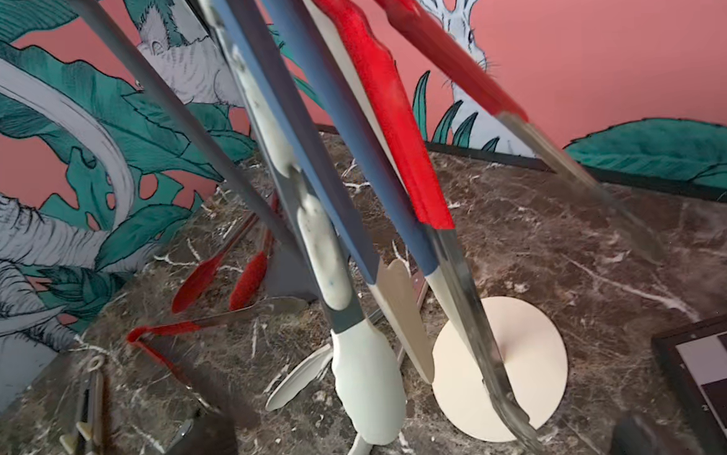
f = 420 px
From this vantage point, how far off is point column 616, row 409 (cm)?
35.7 centimeters
How far from the camera would you say point column 687, row 16 is (cm)?
34.9 centimeters
depth check: point column 597, row 7 vs point column 250, row 360, which is farther
point column 250, row 360
How far do you reckon point column 687, row 16 is from point column 231, row 330 (cm)?
64.9 centimeters
Give me the range from the camera to point column 524, row 96. Give it in cm.
53.2 centimeters
Find how much deeper point column 231, row 330 is than point column 558, row 279 in this image. Give it in cm.
17.8 centimeters
Work out how far point column 616, row 409 is from point column 597, row 7. Give it in cm.
36.9 centimeters
